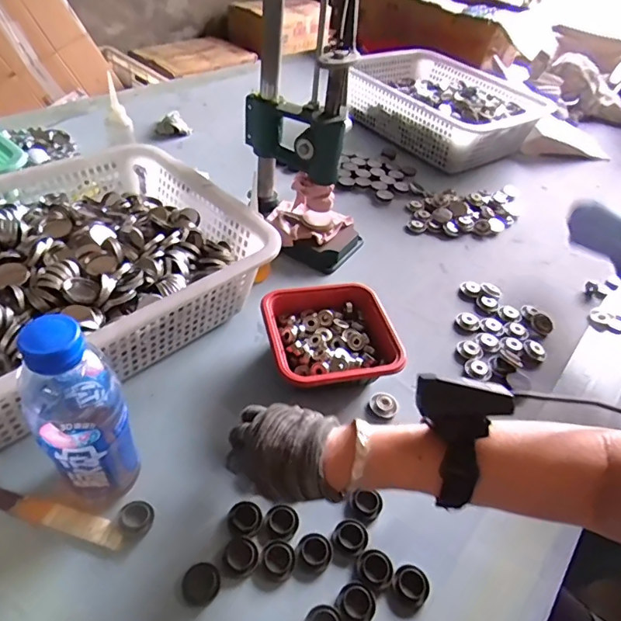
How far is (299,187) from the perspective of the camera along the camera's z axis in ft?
2.37

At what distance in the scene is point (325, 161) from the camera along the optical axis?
687mm

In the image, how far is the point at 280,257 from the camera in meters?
0.74

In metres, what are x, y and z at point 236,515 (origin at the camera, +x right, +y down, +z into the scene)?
(-0.072, 0.197, 0.453)

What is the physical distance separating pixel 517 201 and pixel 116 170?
2.467 ft

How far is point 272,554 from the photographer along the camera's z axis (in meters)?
0.43

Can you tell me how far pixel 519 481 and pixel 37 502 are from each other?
0.43m

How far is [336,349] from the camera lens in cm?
56.6

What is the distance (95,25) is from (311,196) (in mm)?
2103

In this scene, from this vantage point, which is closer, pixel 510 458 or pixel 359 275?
pixel 510 458

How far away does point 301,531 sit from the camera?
0.45 metres

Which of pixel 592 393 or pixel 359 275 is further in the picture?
pixel 359 275

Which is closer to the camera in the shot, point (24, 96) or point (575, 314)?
point (575, 314)

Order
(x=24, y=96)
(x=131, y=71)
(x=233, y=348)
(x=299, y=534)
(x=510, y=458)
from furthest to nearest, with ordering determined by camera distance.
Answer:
(x=131, y=71) > (x=24, y=96) > (x=233, y=348) > (x=299, y=534) > (x=510, y=458)

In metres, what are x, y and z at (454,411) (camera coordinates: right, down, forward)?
(0.113, 0.079, 0.368)

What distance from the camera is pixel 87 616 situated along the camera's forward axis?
38.2 centimetres

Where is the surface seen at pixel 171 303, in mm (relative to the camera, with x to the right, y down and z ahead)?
(-150, -7, 507)

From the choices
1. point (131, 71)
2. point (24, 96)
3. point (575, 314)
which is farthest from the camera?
point (131, 71)

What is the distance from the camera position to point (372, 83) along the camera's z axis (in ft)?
3.46

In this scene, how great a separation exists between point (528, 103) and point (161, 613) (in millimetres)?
1180

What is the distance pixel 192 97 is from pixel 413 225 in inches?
26.61

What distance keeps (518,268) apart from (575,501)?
1.769ft

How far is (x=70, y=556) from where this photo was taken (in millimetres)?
414
